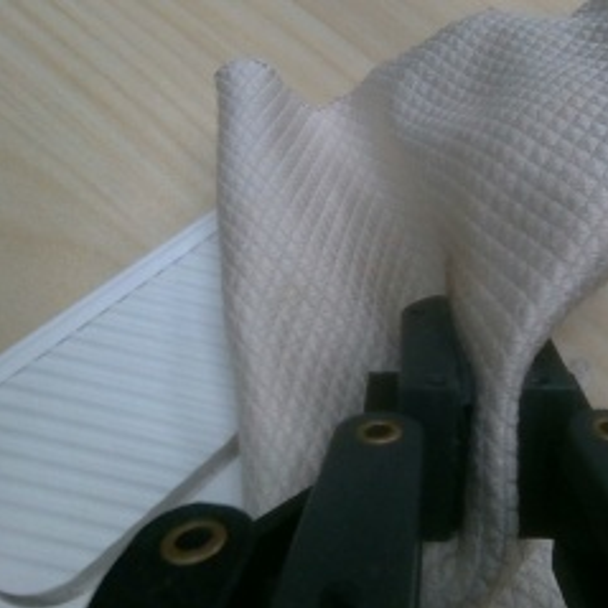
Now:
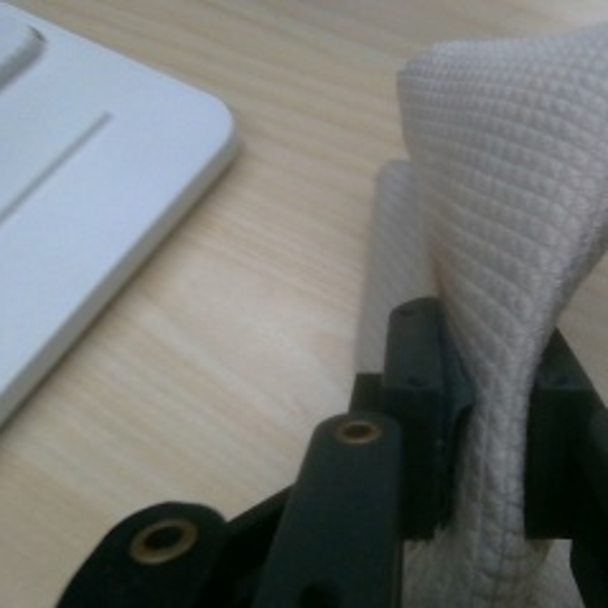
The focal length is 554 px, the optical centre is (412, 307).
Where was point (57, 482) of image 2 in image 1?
out of view
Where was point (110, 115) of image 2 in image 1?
hidden
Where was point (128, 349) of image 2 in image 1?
out of view
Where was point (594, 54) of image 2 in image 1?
moved
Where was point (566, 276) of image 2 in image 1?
moved
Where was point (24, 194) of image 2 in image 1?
out of view
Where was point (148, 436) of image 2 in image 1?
out of view
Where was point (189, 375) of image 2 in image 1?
out of view
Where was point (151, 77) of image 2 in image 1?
hidden
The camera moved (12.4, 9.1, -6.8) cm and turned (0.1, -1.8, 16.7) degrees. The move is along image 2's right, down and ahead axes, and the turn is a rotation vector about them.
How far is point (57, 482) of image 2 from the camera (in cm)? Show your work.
In image 1: out of view, so can't triangulate
Estimated depth ≈ 14.1 cm
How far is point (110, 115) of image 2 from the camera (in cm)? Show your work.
In image 1: hidden, so can't triangulate
Estimated depth ≈ 17.8 cm
